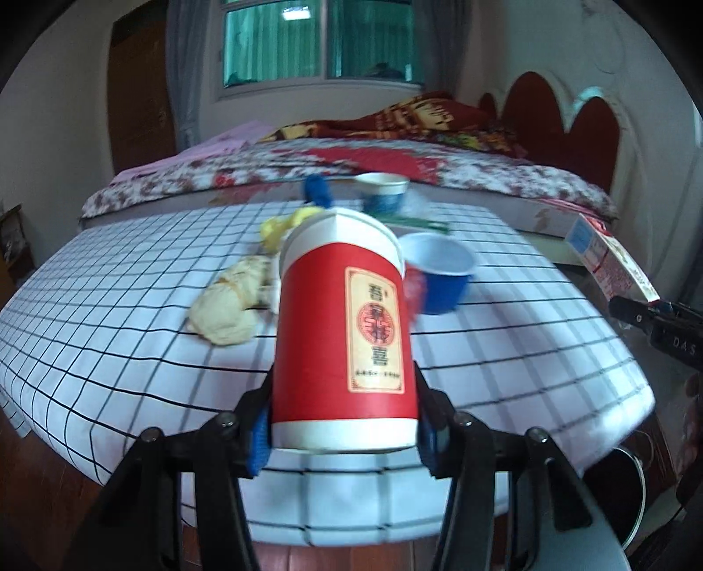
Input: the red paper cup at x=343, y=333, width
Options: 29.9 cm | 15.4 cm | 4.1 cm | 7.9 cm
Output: 4.1 cm
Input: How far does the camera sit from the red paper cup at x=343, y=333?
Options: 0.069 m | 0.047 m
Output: 0.069 m
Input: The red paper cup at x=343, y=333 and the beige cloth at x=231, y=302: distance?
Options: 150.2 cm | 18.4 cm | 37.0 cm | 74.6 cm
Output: 18.4 cm
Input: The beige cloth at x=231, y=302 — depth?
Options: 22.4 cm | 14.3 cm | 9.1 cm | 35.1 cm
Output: 22.4 cm
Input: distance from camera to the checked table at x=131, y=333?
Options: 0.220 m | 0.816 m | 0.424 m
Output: 0.220 m
